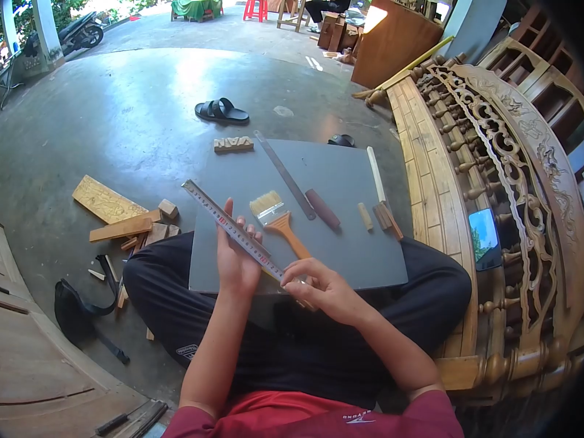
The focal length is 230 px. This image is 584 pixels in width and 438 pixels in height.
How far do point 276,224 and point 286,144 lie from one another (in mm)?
253

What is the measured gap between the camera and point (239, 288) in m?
0.34

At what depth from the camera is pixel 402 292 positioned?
0.44 m

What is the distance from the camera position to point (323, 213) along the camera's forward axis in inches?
18.92

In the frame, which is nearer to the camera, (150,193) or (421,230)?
(421,230)

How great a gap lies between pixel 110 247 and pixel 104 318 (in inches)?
9.19

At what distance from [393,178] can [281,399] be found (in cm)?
96.2

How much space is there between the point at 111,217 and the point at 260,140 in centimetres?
54.7

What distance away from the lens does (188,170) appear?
2.442ft

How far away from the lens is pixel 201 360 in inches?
11.66

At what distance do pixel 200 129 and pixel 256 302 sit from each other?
746mm

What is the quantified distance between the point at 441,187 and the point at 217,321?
0.69m

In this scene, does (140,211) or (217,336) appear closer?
(217,336)

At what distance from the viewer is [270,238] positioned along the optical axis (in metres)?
0.43

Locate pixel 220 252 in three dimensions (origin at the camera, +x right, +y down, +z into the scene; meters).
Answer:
(-0.116, 0.054, 0.353)

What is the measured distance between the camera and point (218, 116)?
0.88 m

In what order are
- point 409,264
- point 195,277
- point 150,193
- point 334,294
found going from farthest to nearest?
1. point 150,193
2. point 409,264
3. point 195,277
4. point 334,294

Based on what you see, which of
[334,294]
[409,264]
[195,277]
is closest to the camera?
[334,294]

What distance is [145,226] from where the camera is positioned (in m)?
0.57

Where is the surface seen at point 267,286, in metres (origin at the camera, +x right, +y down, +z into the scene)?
(-0.044, 0.122, 0.395)

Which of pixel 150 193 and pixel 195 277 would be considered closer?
pixel 195 277

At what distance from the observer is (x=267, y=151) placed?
0.55 metres

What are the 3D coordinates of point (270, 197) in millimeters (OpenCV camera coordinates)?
(-45, -47, 476)
